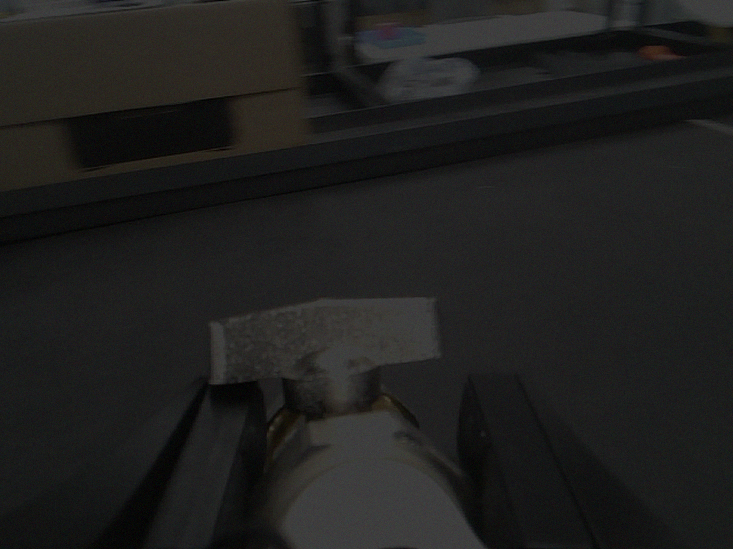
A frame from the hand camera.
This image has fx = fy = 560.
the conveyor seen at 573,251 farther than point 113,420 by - 0.194m
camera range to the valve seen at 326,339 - 0.114m
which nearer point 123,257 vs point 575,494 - point 575,494
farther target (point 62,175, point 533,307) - point 62,175
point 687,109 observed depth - 1.132m
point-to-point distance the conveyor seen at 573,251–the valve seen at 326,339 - 0.665m
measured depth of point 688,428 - 0.461m
